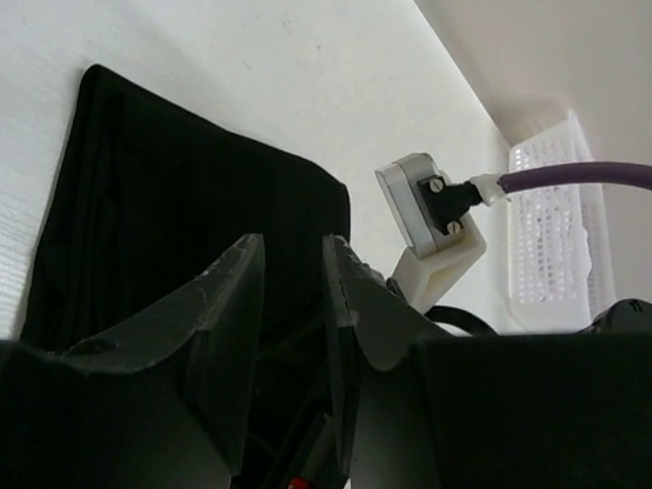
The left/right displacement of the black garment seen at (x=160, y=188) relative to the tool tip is 7 cm to the left.
